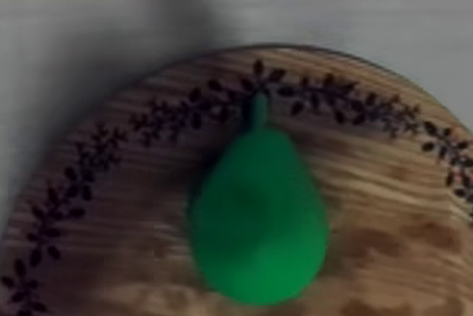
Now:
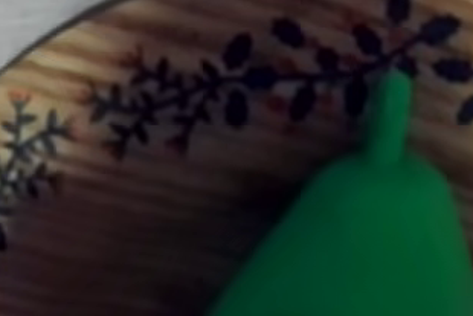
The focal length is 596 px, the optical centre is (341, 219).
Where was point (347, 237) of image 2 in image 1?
[247, 148]
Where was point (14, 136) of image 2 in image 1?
[97, 141]
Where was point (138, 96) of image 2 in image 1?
[154, 118]
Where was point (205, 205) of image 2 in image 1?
[186, 166]
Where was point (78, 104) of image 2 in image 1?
[128, 124]
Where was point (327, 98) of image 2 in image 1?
[234, 111]
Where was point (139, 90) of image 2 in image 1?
[155, 116]
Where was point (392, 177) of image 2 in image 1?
[263, 130]
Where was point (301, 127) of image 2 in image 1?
[224, 125]
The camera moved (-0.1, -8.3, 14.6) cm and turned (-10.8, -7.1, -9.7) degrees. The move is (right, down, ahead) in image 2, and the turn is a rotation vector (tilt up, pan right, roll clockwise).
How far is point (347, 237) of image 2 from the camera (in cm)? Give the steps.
Match in image 1: (247, 148)
Lens distortion: small
Without the rotation = (247, 148) rotated by (10.8, 7.1, 9.7) degrees = (342, 23)
Shift in y = 23 - 237 = -214 px
Pixels from centre = 23 - 219 = -196 px
Depth = (focal length * move down - pixels from centre * move ahead) / shift = (596 * (-8.3) - (-196) * 14.6) / (-214) = (-4946.8 - (-2861.6)) / (-214) = -2085.2 / (-214) = 9.7 cm
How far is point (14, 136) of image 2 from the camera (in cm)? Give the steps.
Match in image 1: (97, 141)
Lens distortion: too large to triangulate
Depth: about 11.0 cm
